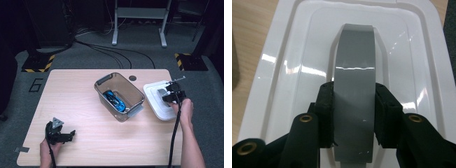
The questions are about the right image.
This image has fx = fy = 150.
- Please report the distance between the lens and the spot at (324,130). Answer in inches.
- 2.9 in
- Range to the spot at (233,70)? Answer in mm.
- 197 mm
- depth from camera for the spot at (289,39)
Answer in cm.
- 20.1 cm
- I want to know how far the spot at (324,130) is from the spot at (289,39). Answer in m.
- 0.164 m
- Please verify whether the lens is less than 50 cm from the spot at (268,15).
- yes
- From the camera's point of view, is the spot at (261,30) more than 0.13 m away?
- yes
